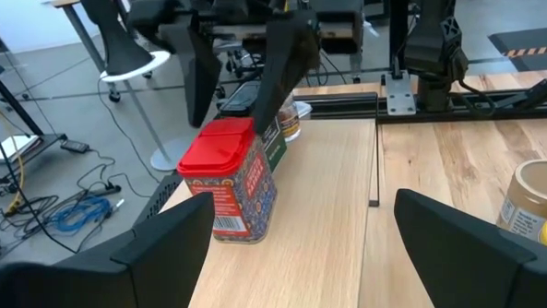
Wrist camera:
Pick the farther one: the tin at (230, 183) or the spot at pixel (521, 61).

The spot at pixel (521, 61).

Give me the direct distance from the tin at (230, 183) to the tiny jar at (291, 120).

15.0 centimeters.

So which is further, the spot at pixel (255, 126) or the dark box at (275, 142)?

The dark box at (275, 142).

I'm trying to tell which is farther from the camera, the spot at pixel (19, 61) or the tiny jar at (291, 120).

The spot at pixel (19, 61).

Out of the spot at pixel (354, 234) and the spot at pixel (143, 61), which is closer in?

The spot at pixel (354, 234).

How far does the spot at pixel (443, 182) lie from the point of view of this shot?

43.8 centimeters.

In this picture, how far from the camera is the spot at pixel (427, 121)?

55.4 centimeters.

